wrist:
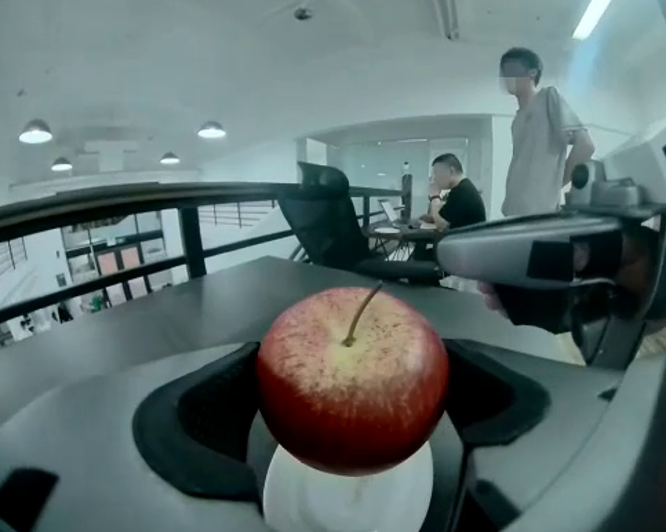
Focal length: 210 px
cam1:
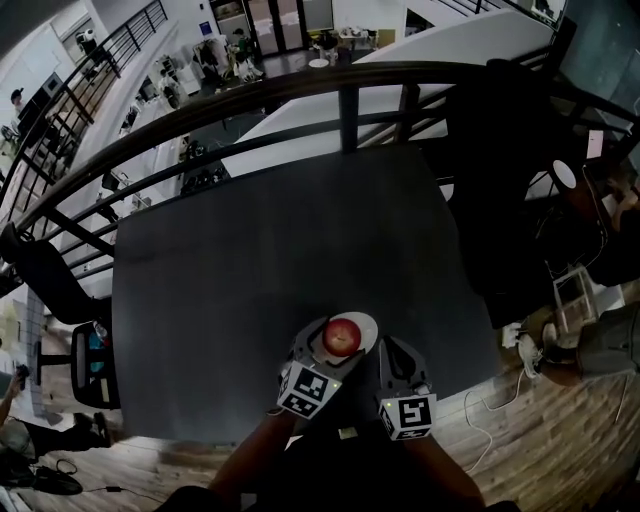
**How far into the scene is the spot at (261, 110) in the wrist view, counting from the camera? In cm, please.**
About 339 centimeters.

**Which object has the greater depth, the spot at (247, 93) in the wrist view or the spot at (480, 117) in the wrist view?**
The spot at (247, 93) in the wrist view.

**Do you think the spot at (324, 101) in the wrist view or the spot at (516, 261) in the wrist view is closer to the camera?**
The spot at (516, 261) in the wrist view.

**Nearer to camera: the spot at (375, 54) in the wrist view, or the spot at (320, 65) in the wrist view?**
The spot at (375, 54) in the wrist view.

